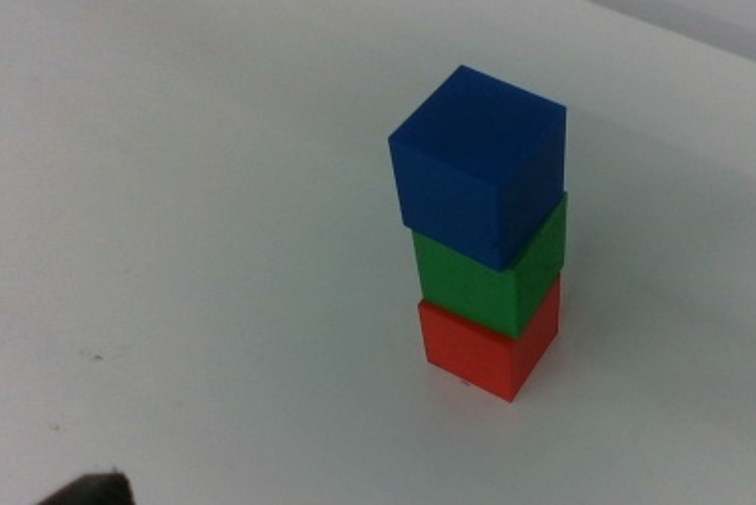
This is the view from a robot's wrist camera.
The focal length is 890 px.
Query: Which direction in the image, down or up, should the green cube at (485, 296) be moved toward the blue cube at (481, 139)?
Result: up
Query: Considering only width, is the blue cube at (481, 139) too wide to pass between fingers opened to 20 centimeters? (yes/no)
Result: no
